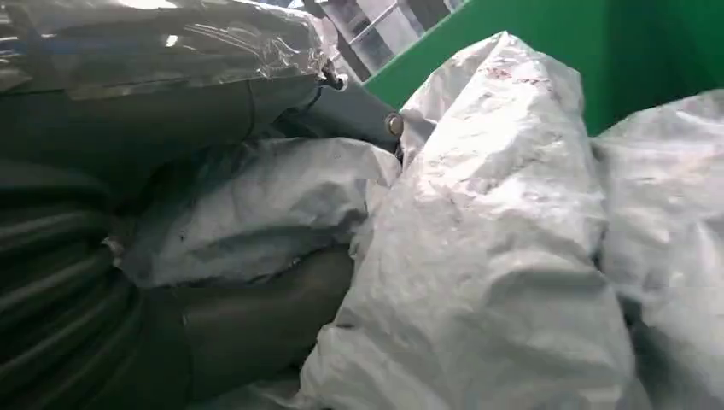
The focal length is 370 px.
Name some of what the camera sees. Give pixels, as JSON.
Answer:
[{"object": "parcel", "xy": [478, 231]}, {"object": "green box wall", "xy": [649, 51]}]

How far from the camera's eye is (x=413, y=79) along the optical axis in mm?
266

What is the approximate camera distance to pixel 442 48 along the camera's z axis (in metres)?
0.26
